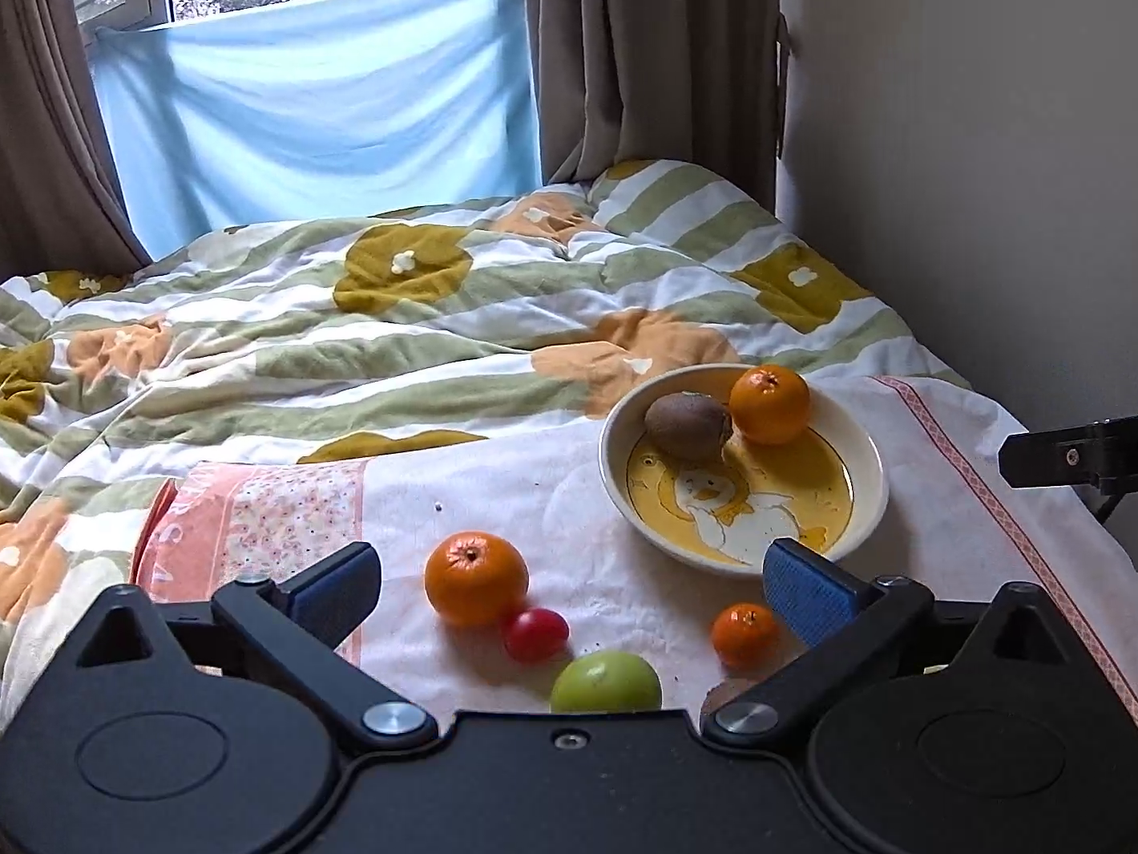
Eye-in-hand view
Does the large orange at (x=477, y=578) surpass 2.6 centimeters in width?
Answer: yep
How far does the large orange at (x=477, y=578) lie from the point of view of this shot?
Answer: 30.4 centimeters
